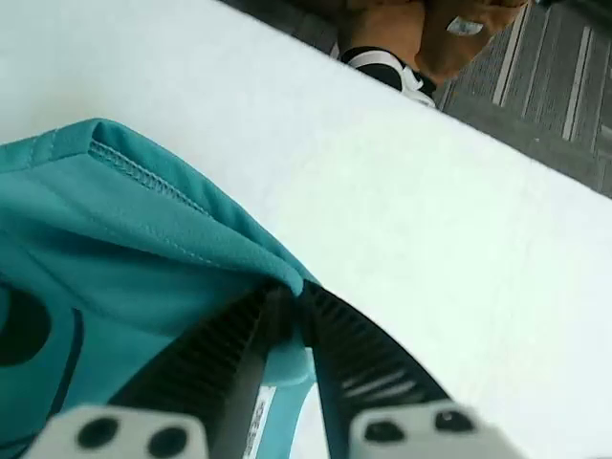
(1) Depth to point (170,57), please.
1: 173 mm 2: 271 mm
Solution: 2
(2) Depth to point (20,25), please.
1: 256 mm 2: 516 mm
Solution: 1
(3) Depth to point (142,413), please.
1: 128 mm 2: 75 mm
Solution: 2
(4) Depth to point (41,55), please.
1: 489 mm 2: 253 mm
Solution: 2
(5) Depth to point (372,384), please.
1: 201 mm 2: 134 mm 3: 59 mm 4: 89 mm
Solution: 4
